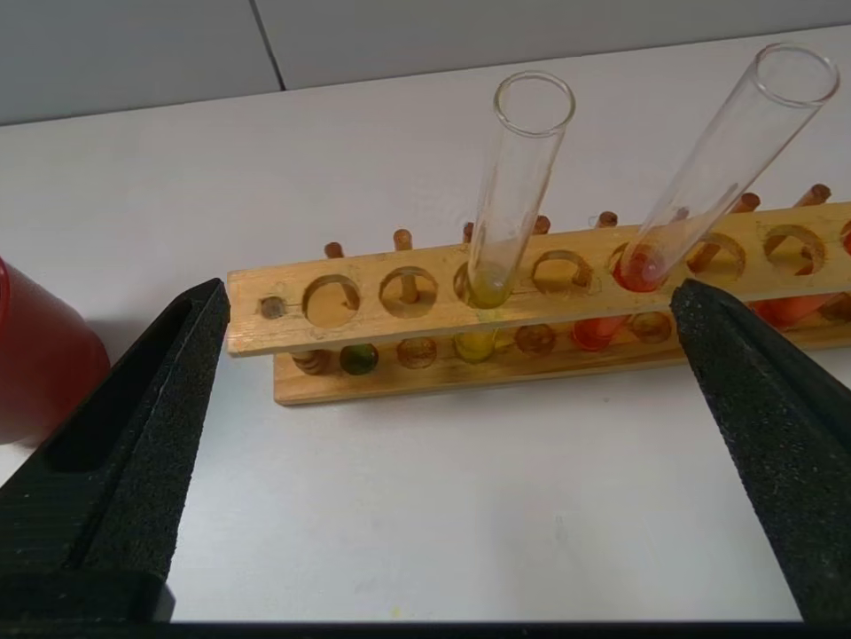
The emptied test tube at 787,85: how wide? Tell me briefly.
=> Looks like 18 mm.
